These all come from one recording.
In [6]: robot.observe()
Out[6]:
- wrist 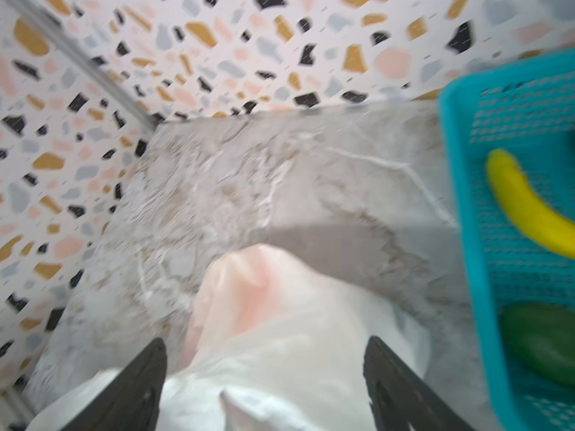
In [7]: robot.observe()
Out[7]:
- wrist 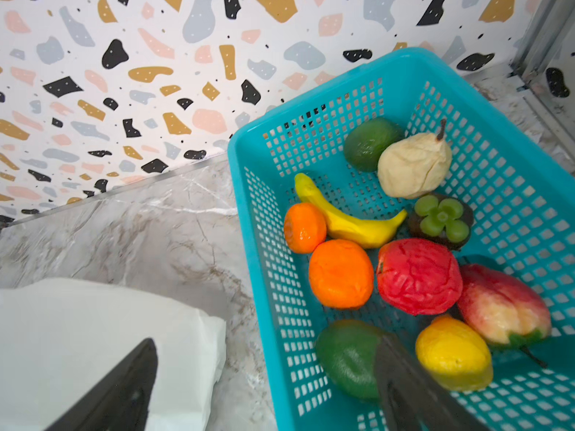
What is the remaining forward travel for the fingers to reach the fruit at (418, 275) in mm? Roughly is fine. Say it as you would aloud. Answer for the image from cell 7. one hundred nine millimetres
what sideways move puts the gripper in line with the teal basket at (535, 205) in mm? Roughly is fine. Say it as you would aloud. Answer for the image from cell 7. two hundred twenty-four millimetres right
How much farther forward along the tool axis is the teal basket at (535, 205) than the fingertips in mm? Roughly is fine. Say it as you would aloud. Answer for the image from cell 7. one hundred eighteen millimetres
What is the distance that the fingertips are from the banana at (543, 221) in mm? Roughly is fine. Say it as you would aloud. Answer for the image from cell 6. three hundred fifty-four millimetres
